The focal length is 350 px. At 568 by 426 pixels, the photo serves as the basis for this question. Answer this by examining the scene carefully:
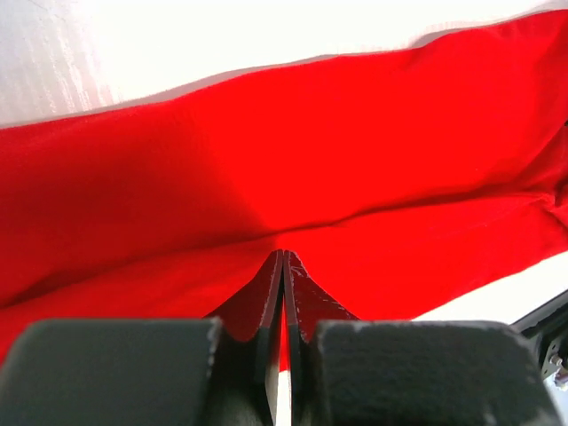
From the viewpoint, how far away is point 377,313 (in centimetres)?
22.4

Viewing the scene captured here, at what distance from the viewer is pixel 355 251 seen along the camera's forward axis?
18.8cm

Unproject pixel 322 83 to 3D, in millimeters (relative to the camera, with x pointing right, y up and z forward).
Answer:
(16, 58, 149)

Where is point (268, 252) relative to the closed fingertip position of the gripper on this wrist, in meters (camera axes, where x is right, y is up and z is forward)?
(-0.007, 0.001, 0.016)

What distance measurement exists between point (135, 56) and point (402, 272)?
7.24 inches

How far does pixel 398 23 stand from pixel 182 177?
0.393 ft

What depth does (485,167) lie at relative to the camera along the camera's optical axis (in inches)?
8.32

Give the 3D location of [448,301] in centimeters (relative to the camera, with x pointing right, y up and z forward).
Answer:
(11.8, -6.0, 25.1)

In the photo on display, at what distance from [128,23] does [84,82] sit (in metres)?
0.024

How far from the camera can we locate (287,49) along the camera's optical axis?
0.140m

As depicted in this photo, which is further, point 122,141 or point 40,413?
point 122,141

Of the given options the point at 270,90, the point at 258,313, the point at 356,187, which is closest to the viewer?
the point at 258,313

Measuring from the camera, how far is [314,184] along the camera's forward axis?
16.6 cm

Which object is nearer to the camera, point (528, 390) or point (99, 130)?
point (528, 390)

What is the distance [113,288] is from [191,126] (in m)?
0.072

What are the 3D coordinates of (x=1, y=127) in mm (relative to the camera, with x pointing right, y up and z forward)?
(-91, 29, 110)

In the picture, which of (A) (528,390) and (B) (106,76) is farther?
(B) (106,76)

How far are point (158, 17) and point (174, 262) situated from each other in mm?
92

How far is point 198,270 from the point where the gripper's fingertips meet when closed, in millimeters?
37

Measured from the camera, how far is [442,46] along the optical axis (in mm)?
169

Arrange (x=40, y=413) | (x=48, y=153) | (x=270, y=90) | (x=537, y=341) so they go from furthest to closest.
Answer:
(x=537, y=341), (x=270, y=90), (x=48, y=153), (x=40, y=413)

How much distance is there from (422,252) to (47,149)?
7.89 inches

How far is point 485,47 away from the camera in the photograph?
7.07 inches

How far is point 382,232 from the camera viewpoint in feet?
0.627

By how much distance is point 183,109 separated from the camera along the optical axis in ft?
0.417

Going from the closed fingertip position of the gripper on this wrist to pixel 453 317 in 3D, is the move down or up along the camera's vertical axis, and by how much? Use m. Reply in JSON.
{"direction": "down", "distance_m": 0.064}

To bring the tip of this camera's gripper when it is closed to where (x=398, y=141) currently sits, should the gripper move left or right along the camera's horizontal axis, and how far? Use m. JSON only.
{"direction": "right", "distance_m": 0.059}
